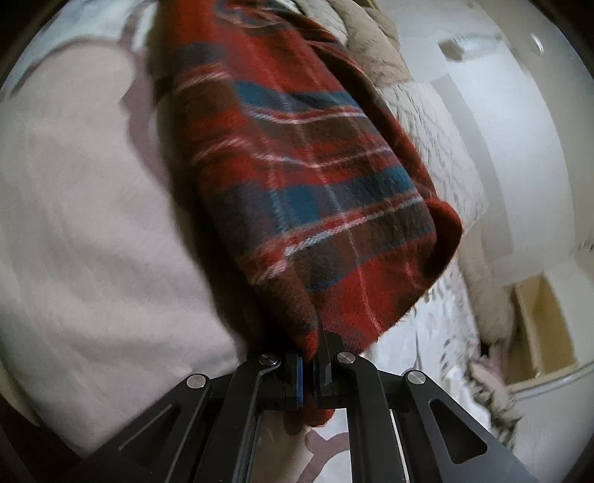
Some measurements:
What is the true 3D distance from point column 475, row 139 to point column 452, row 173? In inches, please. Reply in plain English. The direct distance between point column 475, row 139 and point column 452, row 173 works out to 21.8in.
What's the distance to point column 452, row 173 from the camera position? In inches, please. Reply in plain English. Looking through the camera, point column 452, row 173 is about 29.8in away.
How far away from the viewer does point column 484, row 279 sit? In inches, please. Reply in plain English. Along the camera's viewing axis, point column 484, row 279 is 36.7in out.
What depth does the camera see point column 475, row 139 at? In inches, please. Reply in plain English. The camera is separated from point column 475, row 139 by 36.3in.
